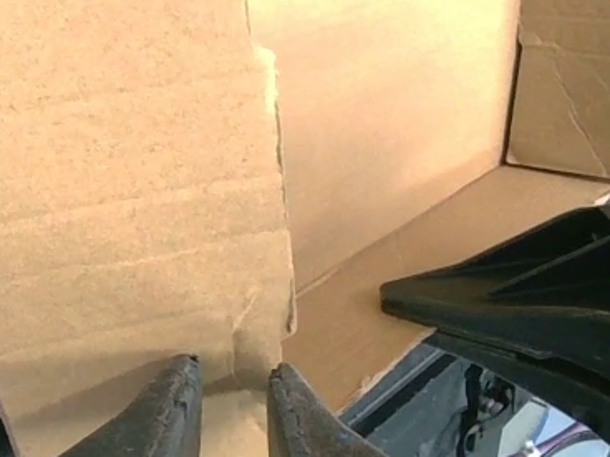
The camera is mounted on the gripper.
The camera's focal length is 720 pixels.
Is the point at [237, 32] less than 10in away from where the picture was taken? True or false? true
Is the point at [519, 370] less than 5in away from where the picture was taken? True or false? false
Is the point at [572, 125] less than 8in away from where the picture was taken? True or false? false
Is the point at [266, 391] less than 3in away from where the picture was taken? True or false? false
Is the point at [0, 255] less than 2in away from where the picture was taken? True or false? false
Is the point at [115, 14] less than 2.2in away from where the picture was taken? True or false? false
